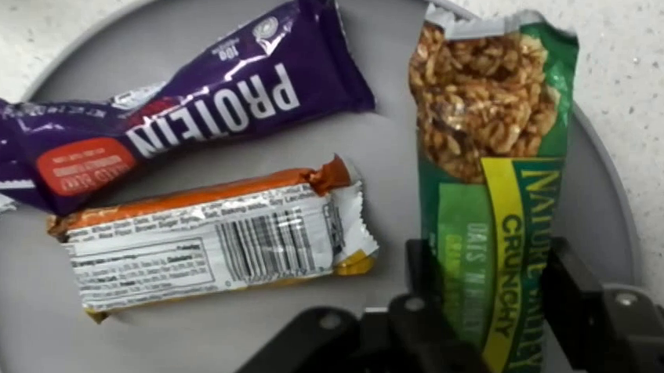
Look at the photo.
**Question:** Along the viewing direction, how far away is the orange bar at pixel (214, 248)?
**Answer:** 21.1 centimetres

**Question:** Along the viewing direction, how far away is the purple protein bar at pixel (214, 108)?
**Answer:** 19.8 centimetres

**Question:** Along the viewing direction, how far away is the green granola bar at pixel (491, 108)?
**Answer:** 14.0 centimetres

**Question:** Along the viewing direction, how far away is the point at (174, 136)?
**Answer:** 20.0 centimetres

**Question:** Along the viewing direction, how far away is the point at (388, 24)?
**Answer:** 20.8 centimetres

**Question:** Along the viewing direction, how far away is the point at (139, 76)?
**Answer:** 22.2 centimetres

